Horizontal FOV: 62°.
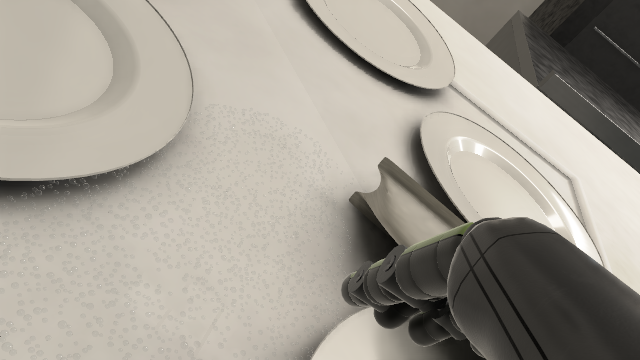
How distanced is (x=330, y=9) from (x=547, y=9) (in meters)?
2.823

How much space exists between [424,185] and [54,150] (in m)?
0.364

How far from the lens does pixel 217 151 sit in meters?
0.394

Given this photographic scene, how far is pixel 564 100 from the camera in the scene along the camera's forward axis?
159.7 cm

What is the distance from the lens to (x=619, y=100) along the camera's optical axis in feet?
8.064

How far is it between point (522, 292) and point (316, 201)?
32.2 cm

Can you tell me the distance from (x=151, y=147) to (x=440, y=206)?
0.229 metres

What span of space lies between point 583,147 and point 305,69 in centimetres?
87.4

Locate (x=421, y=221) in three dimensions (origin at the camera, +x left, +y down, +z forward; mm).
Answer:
(-76, 31, 401)

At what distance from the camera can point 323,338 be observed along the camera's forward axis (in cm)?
33.1

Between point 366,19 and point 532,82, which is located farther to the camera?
point 532,82

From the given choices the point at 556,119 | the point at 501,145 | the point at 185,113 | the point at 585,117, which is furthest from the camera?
the point at 585,117

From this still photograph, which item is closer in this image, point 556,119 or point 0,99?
point 0,99

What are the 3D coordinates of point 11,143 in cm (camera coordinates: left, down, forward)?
(16.0, -1.9, 27.6)

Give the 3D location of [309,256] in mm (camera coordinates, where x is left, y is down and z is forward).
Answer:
(7, 54, 375)

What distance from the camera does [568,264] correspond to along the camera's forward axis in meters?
0.108

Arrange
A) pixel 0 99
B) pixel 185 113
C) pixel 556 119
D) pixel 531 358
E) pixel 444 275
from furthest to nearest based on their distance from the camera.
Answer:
pixel 556 119
pixel 185 113
pixel 0 99
pixel 444 275
pixel 531 358

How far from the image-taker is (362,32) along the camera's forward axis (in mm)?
736

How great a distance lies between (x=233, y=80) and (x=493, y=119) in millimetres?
495

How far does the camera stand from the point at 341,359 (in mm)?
305

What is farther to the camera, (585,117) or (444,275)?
(585,117)

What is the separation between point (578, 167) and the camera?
41.75 inches

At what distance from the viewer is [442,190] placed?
22.31 inches
